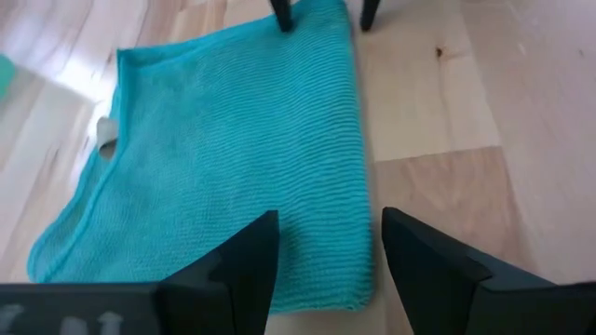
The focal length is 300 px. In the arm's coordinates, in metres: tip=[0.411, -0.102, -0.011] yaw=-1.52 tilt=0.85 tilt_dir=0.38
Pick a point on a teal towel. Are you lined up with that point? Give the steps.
Teal towel: pixel (237, 111)
Spot straight below the gripper: (328, 223)
Error right in the image ≈ -0.041 m
Error up in the image ≈ 0.056 m
Image right, in the arm's axes = (cos(yaw), sin(yaw)) = (cos(-1.52), sin(-1.52)) = (0.051, -0.999)
Image up, in the arm's axes = (-sin(yaw), cos(yaw)) = (0.999, 0.051)
Move = error right × image right + error up × image up = -0.041 × (0.051, -0.999) + 0.056 × (0.999, 0.051) = (0.054, 0.044) m
New position = tip + move = (0.411, -0.102) + (0.054, 0.044) = (0.465, -0.058) m
Distance to move = √(0.054² + 0.044²) = 0.070 m
Lined up (within 0.02 m)? 0.070 ≥ 0.02, so no
